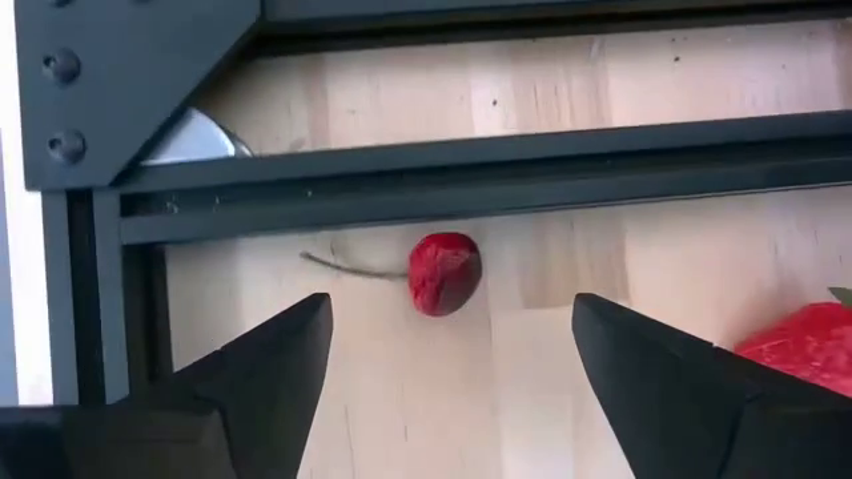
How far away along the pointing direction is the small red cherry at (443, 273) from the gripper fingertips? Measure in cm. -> 1.6
